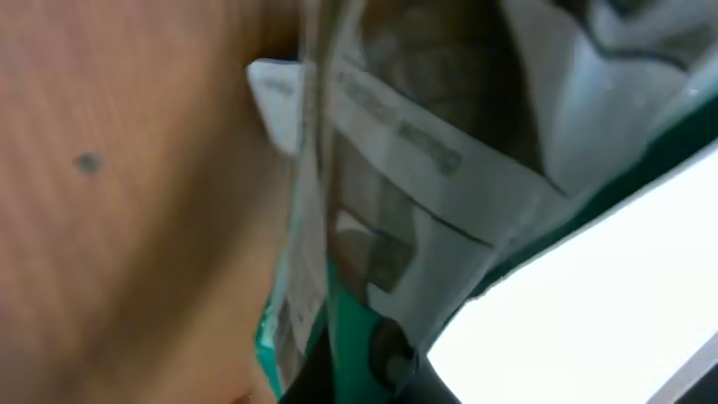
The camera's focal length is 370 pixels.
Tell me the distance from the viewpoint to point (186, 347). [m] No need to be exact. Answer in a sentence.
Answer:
It's about 0.37 metres away.
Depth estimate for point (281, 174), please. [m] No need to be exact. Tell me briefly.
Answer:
Somewhere near 0.36 metres.
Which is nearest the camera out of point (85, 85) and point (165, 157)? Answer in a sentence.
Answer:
Point (85, 85) is closer to the camera.
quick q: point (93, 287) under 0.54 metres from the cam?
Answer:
yes
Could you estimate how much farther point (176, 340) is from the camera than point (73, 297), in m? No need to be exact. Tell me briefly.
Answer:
by 0.09 metres
